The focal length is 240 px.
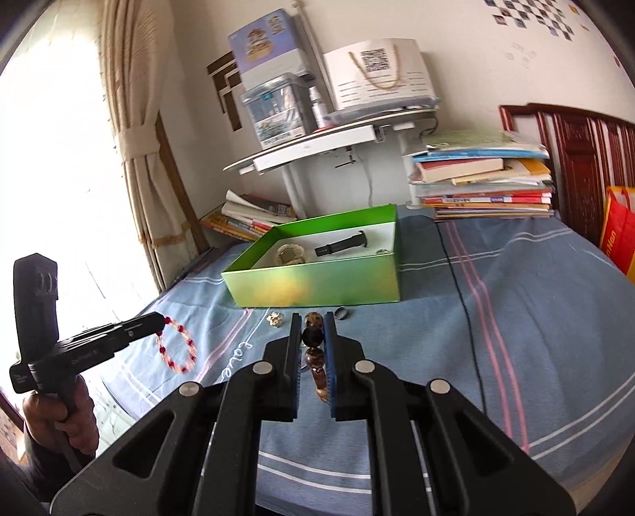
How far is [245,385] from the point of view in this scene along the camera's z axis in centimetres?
6.4

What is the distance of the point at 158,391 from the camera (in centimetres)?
26.2

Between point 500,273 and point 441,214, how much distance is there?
0.733ft

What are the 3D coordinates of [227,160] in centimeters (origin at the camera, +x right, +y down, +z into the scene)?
(-31.1, -35.0, 78.9)

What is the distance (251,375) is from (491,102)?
0.802 metres

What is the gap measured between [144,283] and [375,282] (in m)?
0.673

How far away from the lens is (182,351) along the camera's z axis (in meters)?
0.339

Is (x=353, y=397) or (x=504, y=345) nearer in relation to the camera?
(x=353, y=397)

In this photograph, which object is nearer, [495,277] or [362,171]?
[495,277]

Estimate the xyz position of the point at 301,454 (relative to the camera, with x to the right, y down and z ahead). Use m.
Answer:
(-0.011, 0.169, 0.160)

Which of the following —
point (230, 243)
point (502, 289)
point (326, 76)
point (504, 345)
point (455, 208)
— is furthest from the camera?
point (230, 243)

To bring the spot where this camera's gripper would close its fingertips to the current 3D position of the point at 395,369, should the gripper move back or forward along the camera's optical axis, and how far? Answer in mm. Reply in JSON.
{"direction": "forward", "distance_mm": 88}

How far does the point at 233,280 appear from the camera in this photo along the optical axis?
1.256 ft

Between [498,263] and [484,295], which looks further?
[498,263]

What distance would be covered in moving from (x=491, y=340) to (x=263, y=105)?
652 millimetres

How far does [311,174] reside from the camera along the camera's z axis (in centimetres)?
73.4

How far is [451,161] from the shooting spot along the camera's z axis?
0.386 meters

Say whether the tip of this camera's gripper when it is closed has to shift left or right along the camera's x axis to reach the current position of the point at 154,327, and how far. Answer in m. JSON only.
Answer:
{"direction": "left", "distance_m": 0.151}

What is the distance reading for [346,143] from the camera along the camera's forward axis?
1.296 feet

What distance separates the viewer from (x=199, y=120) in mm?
734

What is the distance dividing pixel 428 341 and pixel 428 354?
19mm

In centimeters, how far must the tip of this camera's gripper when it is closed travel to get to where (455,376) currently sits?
16.0

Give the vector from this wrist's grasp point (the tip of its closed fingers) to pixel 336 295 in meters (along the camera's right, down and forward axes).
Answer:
(0.029, 0.015, 0.203)

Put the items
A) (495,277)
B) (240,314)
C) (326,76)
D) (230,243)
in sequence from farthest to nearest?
(230,243) > (326,76) > (240,314) > (495,277)

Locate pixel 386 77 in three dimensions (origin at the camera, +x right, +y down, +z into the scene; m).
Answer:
(0.166, -0.413, 0.431)

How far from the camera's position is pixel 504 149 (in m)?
0.314

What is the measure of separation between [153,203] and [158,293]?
256mm
